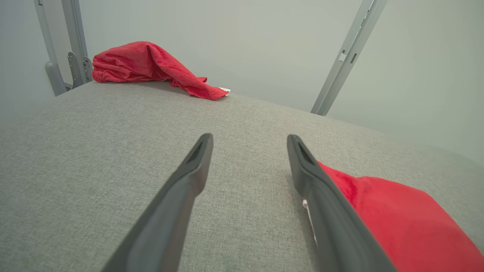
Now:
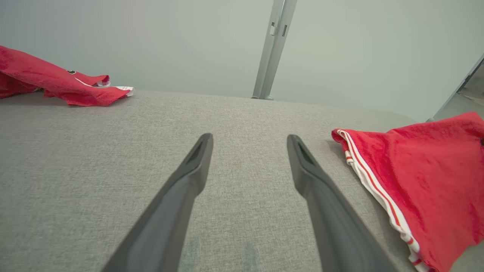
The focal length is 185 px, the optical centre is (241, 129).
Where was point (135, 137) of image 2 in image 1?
[237, 125]
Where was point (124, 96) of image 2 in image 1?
[224, 95]
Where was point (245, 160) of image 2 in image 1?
[317, 158]
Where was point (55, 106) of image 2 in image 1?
[180, 94]
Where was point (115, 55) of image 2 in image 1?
[204, 61]
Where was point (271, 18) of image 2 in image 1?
[343, 46]
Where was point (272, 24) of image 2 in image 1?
[343, 51]
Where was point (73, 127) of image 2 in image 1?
[196, 110]
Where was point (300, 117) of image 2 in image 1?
[361, 137]
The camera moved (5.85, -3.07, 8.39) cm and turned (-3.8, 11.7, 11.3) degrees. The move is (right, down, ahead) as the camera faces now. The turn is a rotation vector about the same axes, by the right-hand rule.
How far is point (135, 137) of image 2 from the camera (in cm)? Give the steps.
Match in image 1: (237, 125)
Lens distortion: small
Corrected for the turn = (237, 125) rotated by (3.8, -11.7, -11.3) degrees = (197, 117)
Disparity in x = 197 - 135 = 62 px
Pixels from centre = 197 - 241 = -44 px
Depth = (focal length · move right - pixels from centre · move ahead) / disparity = (185 · 5.85 - (-44) · 8.39) / 62 = (1082.25 - (-369.16)) / 62 = 1451.41 / 62 = 23.4 cm
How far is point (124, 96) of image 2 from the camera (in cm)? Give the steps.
Match in image 1: (224, 95)
Lens distortion: small
Corrected for the turn = (224, 95) rotated by (3.8, -11.7, -11.3) degrees = (176, 88)
Disparity in x = 176 - 124 = 52 px
Pixels from centre = 176 - 241 = -65 px
Depth = (focal length · move right - pixels from centre · move ahead) / disparity = (185 · 5.85 - (-65) · 8.39) / 52 = (1082.25 - (-545.35)) / 52 = 1627.6 / 52 = 31.3 cm
